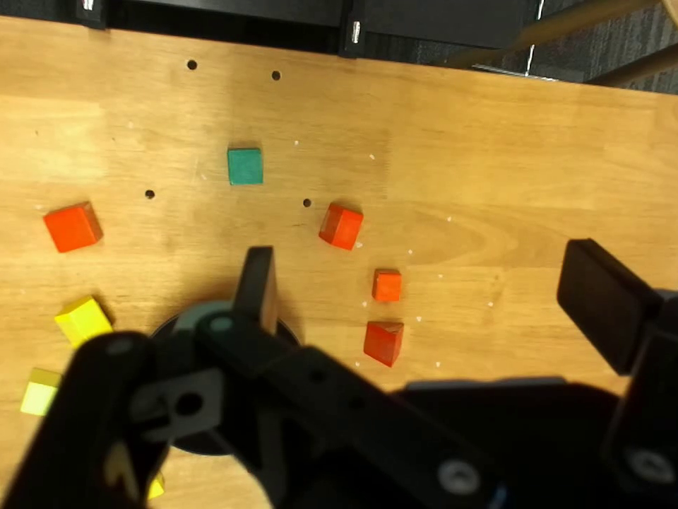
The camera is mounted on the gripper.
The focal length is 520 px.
How far is the surface at (305, 167) from where the picture was taken, in inches? About 22.0 inches
Measure how far the surface at (419, 199) and the surface at (268, 348) are from each other. Report lengths in inches. About 20.2 inches
The surface at (268, 348) or the surface at (274, 111): which one is farther away from the camera? The surface at (274, 111)
From this vantage point, how far off is the surface at (73, 193), in inches? About 20.7 inches
Quick one: depth of the surface at (80, 428), in inches? About 3.2 inches
